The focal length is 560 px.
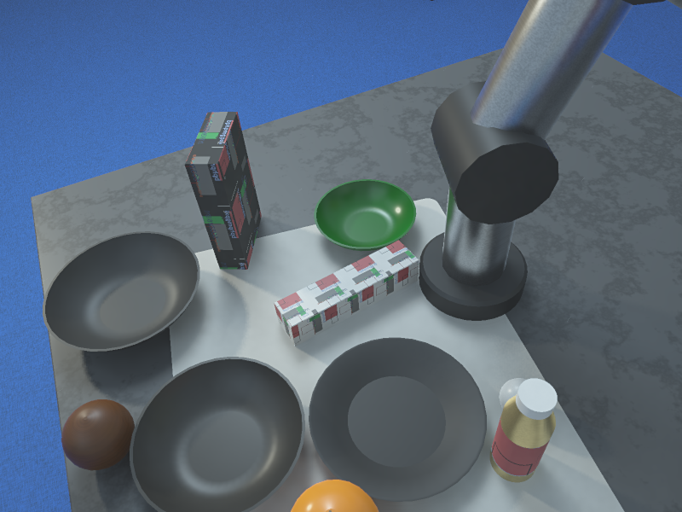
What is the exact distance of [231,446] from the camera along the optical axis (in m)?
0.564

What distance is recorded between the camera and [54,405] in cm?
133.8

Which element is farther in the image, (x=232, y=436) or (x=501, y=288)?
(x=501, y=288)

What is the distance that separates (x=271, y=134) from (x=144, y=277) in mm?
344

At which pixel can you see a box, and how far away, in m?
[346,292], 0.646 m

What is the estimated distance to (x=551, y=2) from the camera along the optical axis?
1.411ft

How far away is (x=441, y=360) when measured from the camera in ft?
1.968

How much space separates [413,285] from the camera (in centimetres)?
69.6

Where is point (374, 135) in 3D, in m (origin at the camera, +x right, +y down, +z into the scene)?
(0.055, -0.198, 0.919)

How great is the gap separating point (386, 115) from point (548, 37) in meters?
0.526

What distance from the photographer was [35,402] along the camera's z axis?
4.421 ft

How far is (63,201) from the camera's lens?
2.803 feet

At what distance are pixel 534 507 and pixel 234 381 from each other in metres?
0.319

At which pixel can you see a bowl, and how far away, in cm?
[121, 291], 71.6 cm

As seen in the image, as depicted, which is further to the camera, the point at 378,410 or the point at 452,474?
the point at 378,410

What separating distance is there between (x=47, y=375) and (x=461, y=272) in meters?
1.192

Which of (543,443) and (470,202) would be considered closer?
(543,443)

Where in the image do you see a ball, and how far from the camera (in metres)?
[97, 434], 0.521 metres

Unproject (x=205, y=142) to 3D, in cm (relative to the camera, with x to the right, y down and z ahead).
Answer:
(-15.4, -12.8, 63.5)

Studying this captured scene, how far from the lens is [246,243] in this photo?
2.380ft
